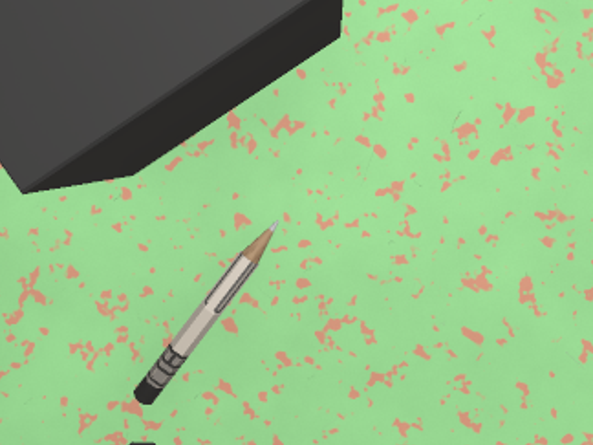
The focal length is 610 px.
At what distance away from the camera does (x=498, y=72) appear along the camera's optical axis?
0.713ft

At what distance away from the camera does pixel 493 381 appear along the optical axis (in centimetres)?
23.3

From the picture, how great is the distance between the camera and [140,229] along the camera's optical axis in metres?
0.233

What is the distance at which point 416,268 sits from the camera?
0.229 m

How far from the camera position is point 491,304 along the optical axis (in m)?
0.229

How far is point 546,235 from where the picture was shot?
0.735 feet

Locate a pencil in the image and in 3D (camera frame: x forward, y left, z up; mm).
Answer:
(202,319), at (228, 34, -36)
